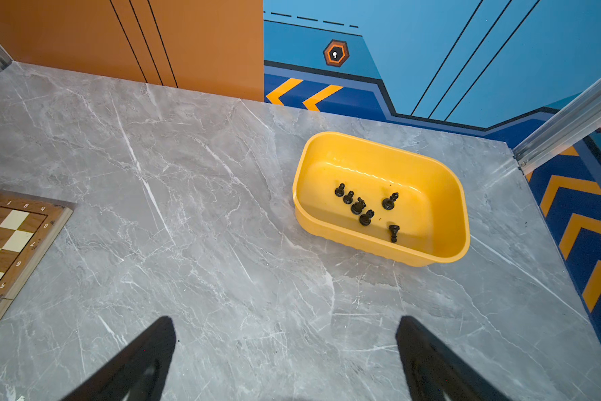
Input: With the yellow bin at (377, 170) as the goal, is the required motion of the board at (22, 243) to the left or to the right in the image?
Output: Right.
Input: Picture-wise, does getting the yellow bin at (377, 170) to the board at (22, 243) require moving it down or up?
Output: Down.
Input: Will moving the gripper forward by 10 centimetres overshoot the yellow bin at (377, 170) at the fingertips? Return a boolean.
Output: False
